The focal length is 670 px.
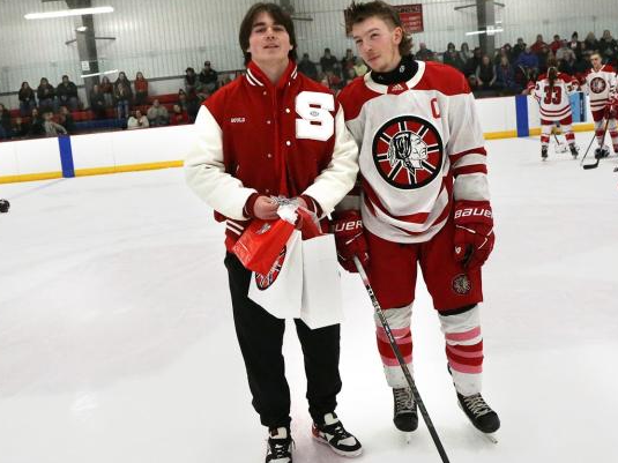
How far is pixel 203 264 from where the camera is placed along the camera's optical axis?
429 cm

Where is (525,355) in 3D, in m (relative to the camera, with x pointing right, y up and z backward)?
(0.80, -0.45, -2.48)

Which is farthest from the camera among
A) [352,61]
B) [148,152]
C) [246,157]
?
[352,61]

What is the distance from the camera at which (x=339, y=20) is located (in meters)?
14.4

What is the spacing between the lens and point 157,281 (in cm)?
400

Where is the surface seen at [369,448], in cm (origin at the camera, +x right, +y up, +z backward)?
(17, -62, -194)

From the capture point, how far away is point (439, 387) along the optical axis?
229 centimetres

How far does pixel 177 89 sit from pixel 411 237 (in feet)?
42.3

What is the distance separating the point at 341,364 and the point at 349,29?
50.2 inches

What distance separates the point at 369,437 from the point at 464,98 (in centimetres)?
102

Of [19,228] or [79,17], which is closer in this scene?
[19,228]

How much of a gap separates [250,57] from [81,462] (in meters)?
1.28

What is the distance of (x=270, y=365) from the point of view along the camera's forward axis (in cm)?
185

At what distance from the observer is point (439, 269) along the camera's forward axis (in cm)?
186

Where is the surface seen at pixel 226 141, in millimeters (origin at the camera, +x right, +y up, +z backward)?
(-215, 237, -1741)

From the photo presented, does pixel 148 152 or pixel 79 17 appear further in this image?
pixel 79 17

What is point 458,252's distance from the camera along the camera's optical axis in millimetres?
1792

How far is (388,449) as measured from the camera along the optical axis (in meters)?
1.92

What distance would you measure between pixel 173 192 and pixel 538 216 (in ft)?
15.2

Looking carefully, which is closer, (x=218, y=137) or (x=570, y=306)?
(x=218, y=137)

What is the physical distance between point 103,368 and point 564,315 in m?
1.92

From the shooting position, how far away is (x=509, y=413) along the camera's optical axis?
2046 mm

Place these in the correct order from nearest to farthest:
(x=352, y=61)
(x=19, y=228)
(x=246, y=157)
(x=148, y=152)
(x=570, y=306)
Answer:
(x=246, y=157) → (x=570, y=306) → (x=19, y=228) → (x=148, y=152) → (x=352, y=61)
